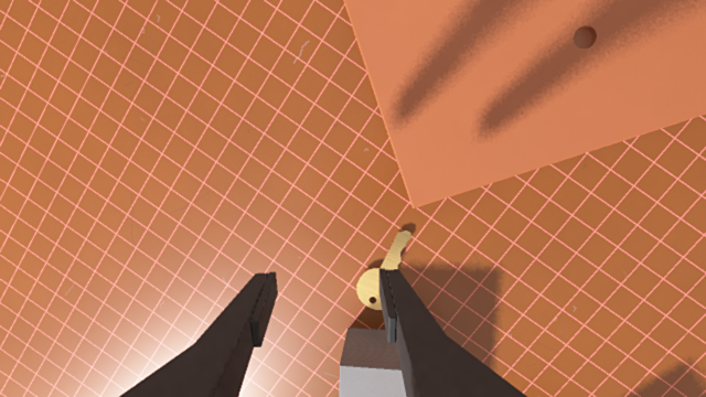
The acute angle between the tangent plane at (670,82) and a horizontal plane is 0°.
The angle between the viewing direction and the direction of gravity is 9°.
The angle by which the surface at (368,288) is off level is 0°.
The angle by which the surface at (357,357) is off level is 90°.
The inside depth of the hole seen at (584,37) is 0.3 cm.
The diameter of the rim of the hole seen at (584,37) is 1.0 cm.
